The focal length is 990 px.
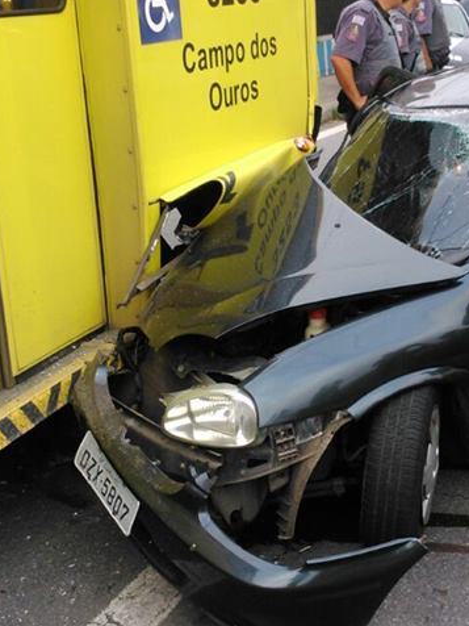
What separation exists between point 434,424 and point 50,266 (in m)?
1.51

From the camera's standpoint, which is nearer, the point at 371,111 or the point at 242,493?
the point at 242,493

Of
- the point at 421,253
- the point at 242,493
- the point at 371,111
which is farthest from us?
the point at 371,111

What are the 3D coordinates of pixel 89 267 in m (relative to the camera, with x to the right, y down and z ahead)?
(-0.57, -0.18, 3.94)

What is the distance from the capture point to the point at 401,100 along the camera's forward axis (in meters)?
4.40

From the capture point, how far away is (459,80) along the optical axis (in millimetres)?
4360

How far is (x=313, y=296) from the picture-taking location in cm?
307

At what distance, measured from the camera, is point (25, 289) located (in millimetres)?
3537

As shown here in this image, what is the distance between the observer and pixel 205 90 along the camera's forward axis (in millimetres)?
4363

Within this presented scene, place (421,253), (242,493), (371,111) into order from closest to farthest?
(242,493), (421,253), (371,111)

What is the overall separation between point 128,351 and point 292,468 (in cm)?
91

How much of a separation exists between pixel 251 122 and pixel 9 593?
8.40ft

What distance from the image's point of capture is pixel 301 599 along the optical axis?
256cm

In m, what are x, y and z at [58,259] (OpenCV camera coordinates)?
(-0.66, -0.20, 3.72)

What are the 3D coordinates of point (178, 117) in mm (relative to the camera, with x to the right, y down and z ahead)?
(-235, -815, 4141)

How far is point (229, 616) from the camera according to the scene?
2734 mm

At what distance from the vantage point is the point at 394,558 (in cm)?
262

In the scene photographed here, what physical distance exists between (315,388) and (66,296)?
1.34m

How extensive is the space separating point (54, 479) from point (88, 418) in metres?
0.95

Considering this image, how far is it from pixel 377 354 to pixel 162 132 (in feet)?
5.12

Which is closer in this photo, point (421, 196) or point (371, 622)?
point (371, 622)

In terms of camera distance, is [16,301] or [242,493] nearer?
[242,493]

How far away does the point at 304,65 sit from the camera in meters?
5.38
